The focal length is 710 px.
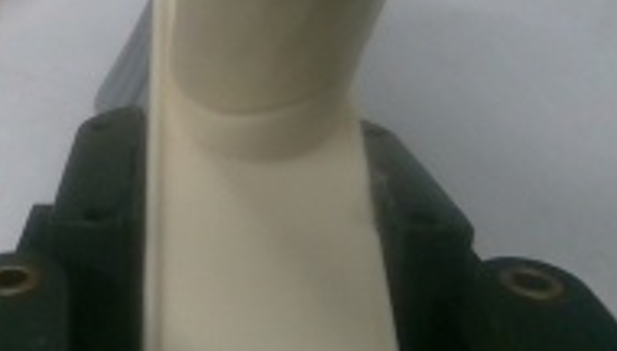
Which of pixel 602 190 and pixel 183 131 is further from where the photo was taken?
pixel 602 190

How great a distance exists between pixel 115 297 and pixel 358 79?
11.3 centimetres

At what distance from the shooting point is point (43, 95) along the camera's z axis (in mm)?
196

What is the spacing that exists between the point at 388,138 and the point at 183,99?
0.029m

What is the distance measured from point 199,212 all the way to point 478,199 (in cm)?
8.4

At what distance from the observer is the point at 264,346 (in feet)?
0.251

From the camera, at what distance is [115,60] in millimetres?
198

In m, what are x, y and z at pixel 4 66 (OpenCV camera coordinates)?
(-0.094, -0.034, 0.207)

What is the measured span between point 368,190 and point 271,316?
0.022m

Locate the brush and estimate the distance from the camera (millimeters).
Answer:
(267,232), 86 millimeters

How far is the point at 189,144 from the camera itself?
3.62 inches

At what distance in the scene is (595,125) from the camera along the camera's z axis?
0.160 metres

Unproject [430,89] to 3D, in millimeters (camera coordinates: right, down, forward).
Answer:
(27, -20, 173)

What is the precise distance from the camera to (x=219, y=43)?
0.272 ft

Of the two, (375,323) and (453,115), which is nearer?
(375,323)

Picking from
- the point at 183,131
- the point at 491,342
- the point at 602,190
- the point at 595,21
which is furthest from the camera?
the point at 595,21

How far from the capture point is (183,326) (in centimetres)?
7.6

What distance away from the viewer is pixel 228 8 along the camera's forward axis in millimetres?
78
